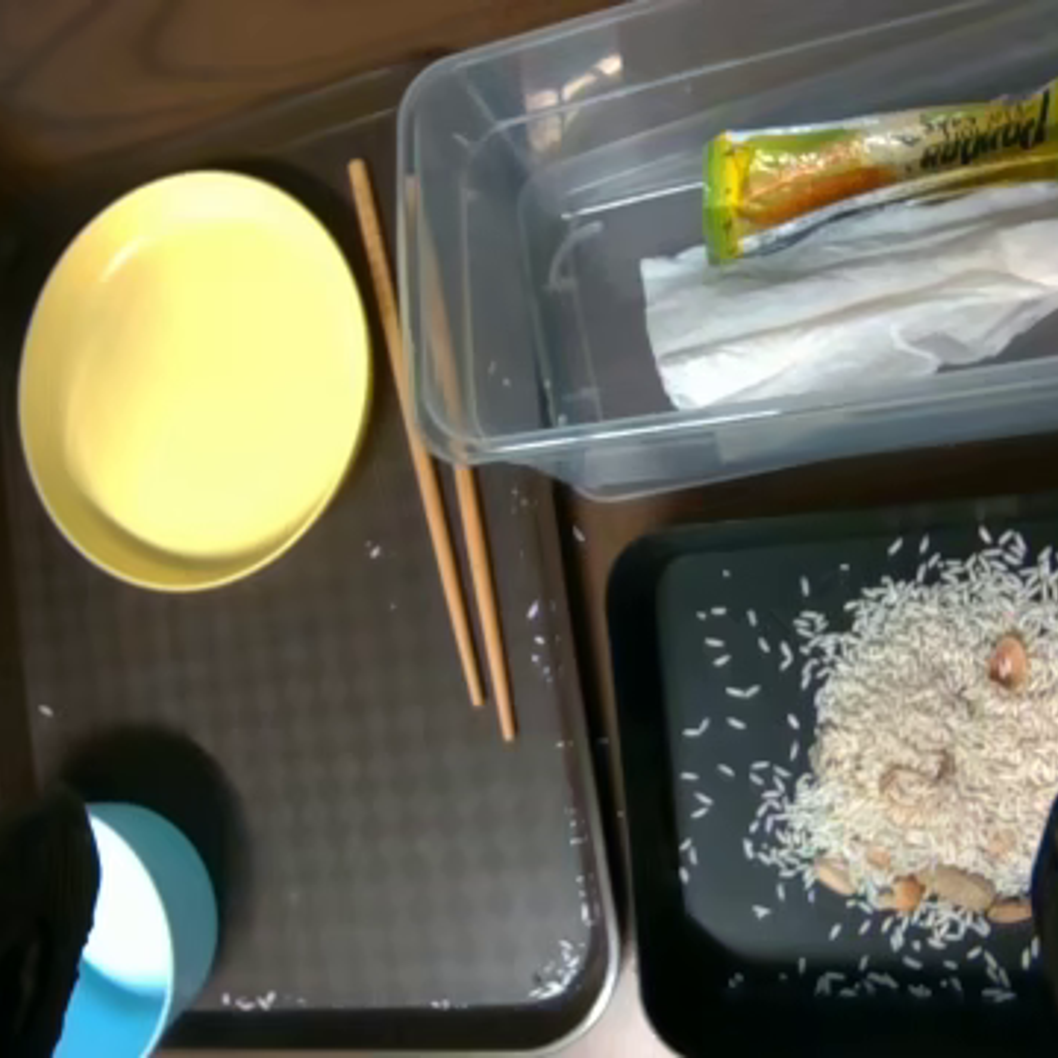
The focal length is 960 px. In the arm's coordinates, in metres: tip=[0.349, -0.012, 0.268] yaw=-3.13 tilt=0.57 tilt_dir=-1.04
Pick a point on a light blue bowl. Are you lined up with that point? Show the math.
Light blue bowl: at (113, 1012)
Where the gripper would land: (779, 661)
Error right in the picture ≈ -0.291 m
Error up in the picture ≈ -0.166 m
Picture right, in the arm's axes = (cos(yaw), sin(yaw)) = (cos(-3.13), sin(-3.13)) = (-1.000, -0.012)
Picture up, in the arm's axes = (-sin(yaw), cos(yaw)) = (0.012, -1.000)
Move = error right · picture right + error up · picture up = -0.291 · (-1.000, -0.012) + (-0.166) · (0.012, -1.000) = (0.289, 0.169) m
Goal = tip + move = (0.349, -0.012) + (0.289, 0.169) = (0.638, 0.157) m
Length of the move = √(0.289² + 0.169²) = 0.335 m
Lined up (within 0.02 m)? 0.335 ≥ 0.02, so no
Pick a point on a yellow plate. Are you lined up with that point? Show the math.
Yellow plate: at (198, 357)
Where the gripper would land: (779, 661)
Error right in the picture ≈ -0.259 m
Error up in the picture ≈ 0.131 m
Picture right, in the arm's axes = (cos(yaw), sin(yaw)) = (cos(-3.13), sin(-3.13)) = (-1.000, -0.012)
Picture up, in the arm's axes = (-sin(yaw), cos(yaw)) = (0.012, -1.000)
Move = error right · picture right + error up · picture up = -0.259 · (-1.000, -0.012) + 0.131 · (0.012, -1.000) = (0.261, -0.128) m
Goal = tip + move = (0.349, -0.012) + (0.261, -0.128) = (0.610, -0.140) m
Length of the move = √(0.261² + (-0.128)²) = 0.291 m
Lined up (within 0.02 m)? 0.291 ≥ 0.02, so no
